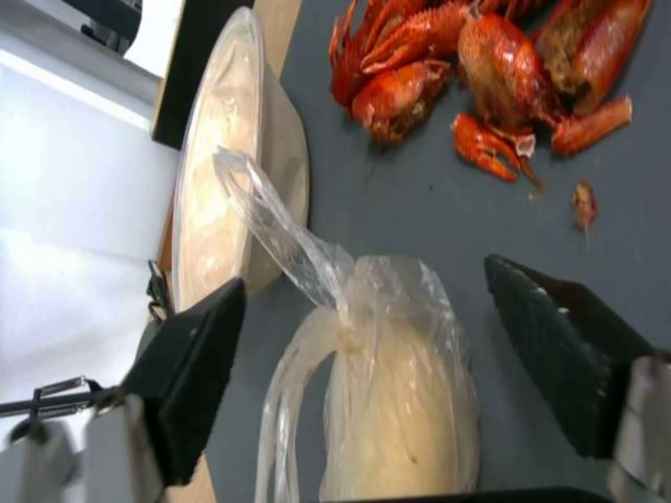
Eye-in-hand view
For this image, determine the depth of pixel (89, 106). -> 481 mm from the camera.
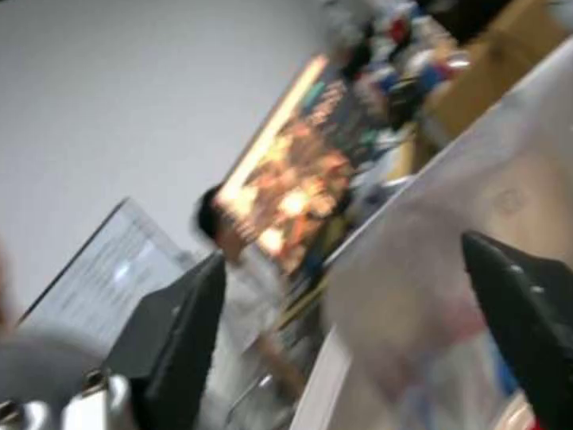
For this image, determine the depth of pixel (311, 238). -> 1408 mm from the camera.
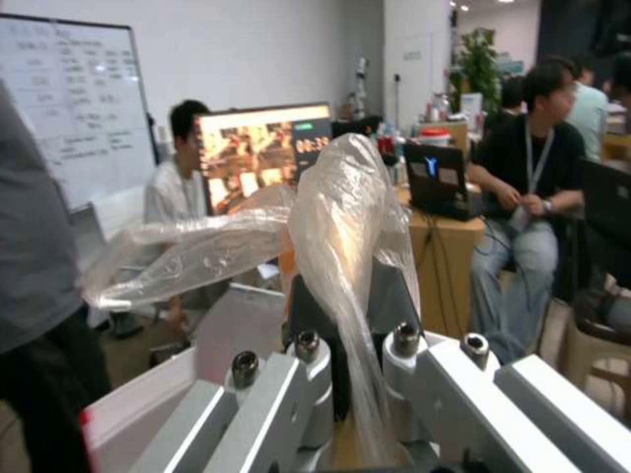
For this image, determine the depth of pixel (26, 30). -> 1904 mm from the camera.
